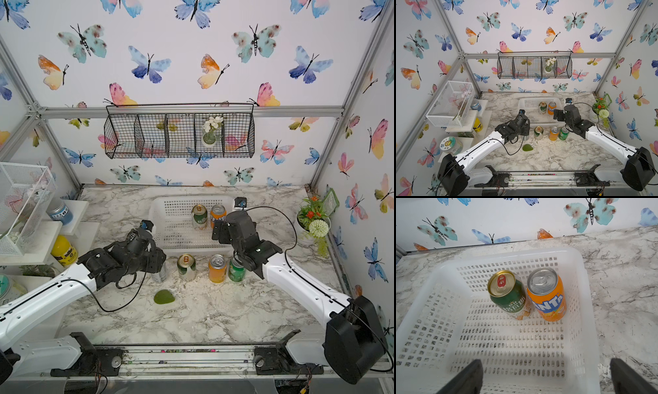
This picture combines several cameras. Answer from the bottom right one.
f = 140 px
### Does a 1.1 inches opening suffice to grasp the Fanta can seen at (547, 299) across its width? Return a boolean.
false

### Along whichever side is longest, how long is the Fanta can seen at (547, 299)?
about 4.3 inches

